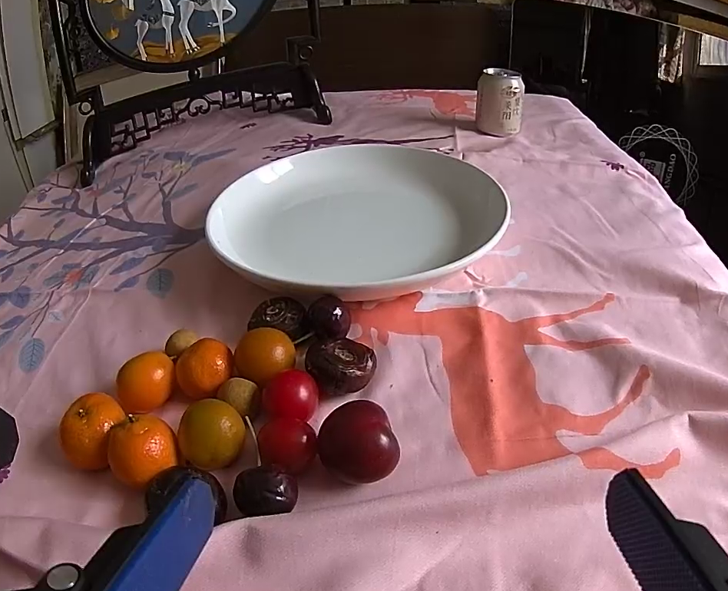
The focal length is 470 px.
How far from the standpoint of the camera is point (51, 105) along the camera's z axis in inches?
53.10

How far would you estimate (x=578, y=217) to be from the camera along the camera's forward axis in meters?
0.41

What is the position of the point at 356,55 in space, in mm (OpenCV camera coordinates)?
(-35, -703, 1258)

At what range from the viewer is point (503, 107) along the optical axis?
1.923ft

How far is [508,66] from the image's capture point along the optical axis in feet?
3.83

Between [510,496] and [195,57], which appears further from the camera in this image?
[195,57]

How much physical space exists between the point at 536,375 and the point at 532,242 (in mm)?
151

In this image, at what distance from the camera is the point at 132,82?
131.1 centimetres

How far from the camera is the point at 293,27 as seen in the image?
4.099 ft

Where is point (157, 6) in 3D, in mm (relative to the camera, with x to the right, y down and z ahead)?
(-312, -430, 554)

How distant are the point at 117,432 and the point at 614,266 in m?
0.37

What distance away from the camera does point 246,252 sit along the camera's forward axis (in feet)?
1.24

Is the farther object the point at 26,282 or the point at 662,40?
the point at 662,40

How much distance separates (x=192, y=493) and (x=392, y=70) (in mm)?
1367

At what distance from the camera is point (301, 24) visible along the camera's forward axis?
124.2 cm

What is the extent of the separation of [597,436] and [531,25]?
1219 millimetres

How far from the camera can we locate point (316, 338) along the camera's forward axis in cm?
29.9

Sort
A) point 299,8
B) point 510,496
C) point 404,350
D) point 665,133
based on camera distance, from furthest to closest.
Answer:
point 299,8 → point 665,133 → point 404,350 → point 510,496

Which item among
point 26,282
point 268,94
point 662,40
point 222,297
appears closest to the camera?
point 222,297

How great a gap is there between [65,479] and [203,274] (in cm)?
20.3

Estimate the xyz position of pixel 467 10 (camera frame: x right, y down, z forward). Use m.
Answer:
(0.266, -0.812, 1.136)

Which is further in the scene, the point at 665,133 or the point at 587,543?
the point at 665,133

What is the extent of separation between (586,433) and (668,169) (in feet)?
4.34
